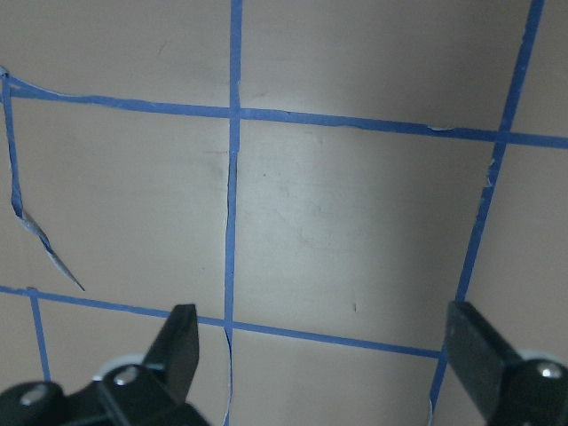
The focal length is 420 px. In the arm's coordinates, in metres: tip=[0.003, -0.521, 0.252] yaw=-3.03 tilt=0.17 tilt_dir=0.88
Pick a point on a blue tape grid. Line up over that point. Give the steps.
Blue tape grid: at (20, 89)
Spot straight below the gripper: (340, 169)
Gap right in the picture ~ -0.313 m
Gap up in the picture ~ 0.079 m
Picture right, in the arm's axes = (cos(yaw), sin(yaw)) = (cos(-3.03), sin(-3.03)) = (-0.994, -0.111)
Picture up, in the arm's axes = (-sin(yaw), cos(yaw)) = (0.111, -0.994)
Move = gap right * picture right + gap up * picture up = -0.313 * (-0.994, -0.111) + 0.079 * (0.111, -0.994) = (0.320, -0.044) m
Goal = tip + move = (0.003, -0.521) + (0.320, -0.044) = (0.323, -0.565) m
Length of the move = sqrt(0.320**2 + (-0.044)**2) = 0.323 m
Lined up to begin with (within 0.02 m)? 0.323 >= 0.02, so no
